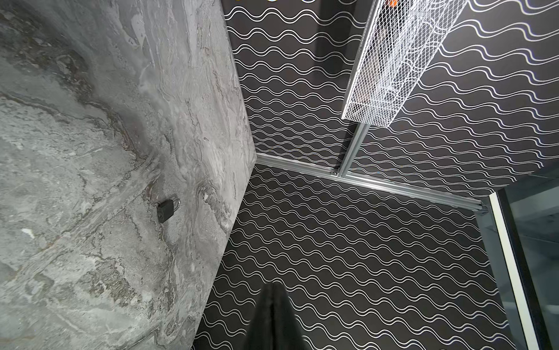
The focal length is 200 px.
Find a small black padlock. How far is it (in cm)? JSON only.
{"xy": [167, 207], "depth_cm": 36.3}
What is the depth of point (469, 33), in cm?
39.1
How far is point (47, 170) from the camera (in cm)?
19.4
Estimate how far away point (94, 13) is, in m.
0.206
